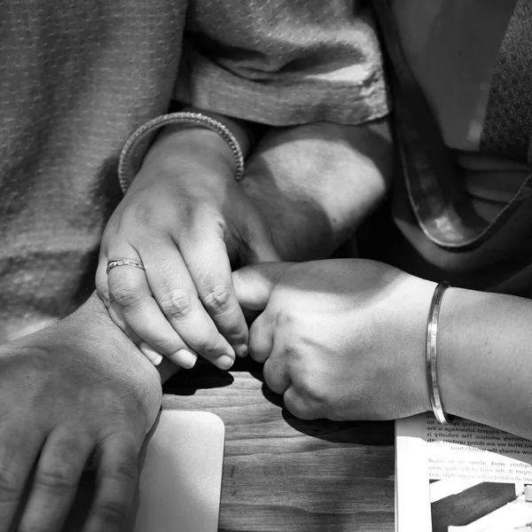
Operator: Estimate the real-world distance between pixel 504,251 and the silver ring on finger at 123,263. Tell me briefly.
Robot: About 22 cm apart.
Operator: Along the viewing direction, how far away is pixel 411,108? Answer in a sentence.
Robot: I'd estimate 64 cm.
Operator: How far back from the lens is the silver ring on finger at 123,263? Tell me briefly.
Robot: Maybe 54 cm.
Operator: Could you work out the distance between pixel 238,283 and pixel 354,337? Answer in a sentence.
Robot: I'd say 7 cm.
